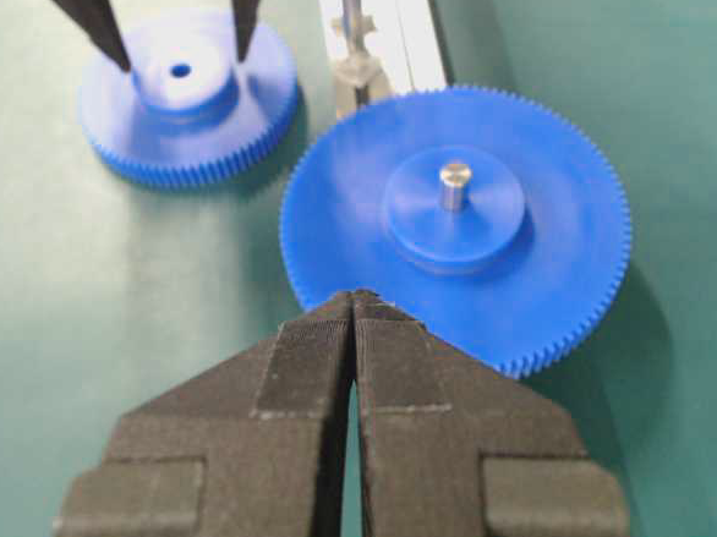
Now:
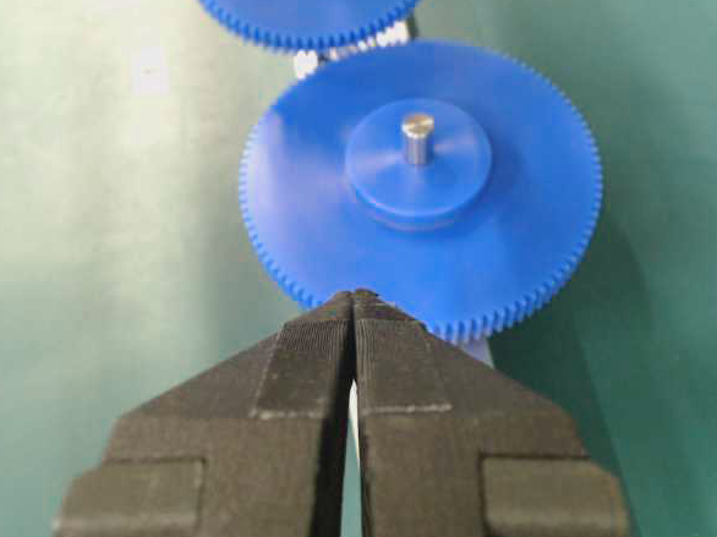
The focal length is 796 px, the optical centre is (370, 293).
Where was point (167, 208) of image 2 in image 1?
[205, 240]
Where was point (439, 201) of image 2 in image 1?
[473, 247]
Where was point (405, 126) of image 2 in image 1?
[443, 175]
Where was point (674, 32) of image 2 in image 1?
[705, 86]
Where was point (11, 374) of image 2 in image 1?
[50, 396]
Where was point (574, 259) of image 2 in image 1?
[602, 309]
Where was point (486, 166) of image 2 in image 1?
[519, 215]
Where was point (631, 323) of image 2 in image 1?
[655, 372]
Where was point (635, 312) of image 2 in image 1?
[659, 361]
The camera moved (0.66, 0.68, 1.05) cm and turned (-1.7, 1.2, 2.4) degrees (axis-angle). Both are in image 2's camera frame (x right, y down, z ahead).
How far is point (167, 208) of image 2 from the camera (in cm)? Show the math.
In image 1: (205, 240)
Lens distortion: small
Without the rotation = (205, 240) rotated by (1.7, -1.2, -2.4) degrees = (185, 223)
Disparity in x = 185 - 167 = 18 px
Pixels from centre = 185 - 370 = -185 px
Depth = (focal length × move right - pixels from centre × move ahead) / disparity = (796 × 0.66 - (-185) × 1.05) / 18 = (525.36 - (-194.25)) / 18 = 719.61 / 18 = 40.0 cm
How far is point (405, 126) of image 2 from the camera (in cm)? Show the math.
In image 1: (443, 175)
Lens distortion: small
Without the rotation = (443, 175) rotated by (1.7, -1.2, -2.4) degrees = (421, 148)
Disparity in y = 148 - 126 = 22 px
Pixels from centre = 148 - 293 = -145 px
Depth = (focal length × move down - pixels from centre × move ahead) / disparity = (796 × 0.68 - (-145) × 1.05) / 22 = (541.28 - (-152.25)) / 22 = 693.53 / 22 = 31.5 cm
